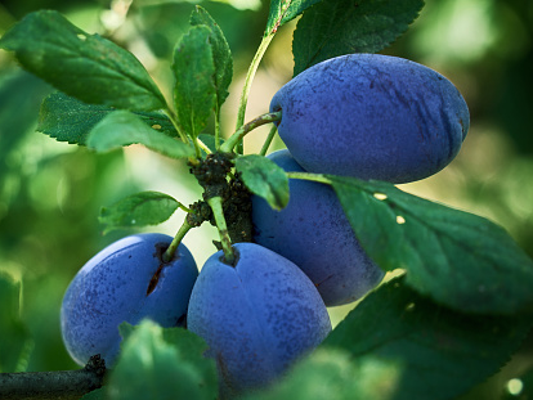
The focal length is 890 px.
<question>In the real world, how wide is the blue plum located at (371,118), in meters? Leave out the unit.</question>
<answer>0.029</answer>
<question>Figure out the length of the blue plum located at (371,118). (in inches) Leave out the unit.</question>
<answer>1.8</answer>
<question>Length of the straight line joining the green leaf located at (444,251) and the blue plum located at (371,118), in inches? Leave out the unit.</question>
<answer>1.5</answer>
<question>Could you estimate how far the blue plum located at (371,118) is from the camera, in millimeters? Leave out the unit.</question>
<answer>206</answer>
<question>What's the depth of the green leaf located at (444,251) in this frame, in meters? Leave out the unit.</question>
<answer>0.185</answer>
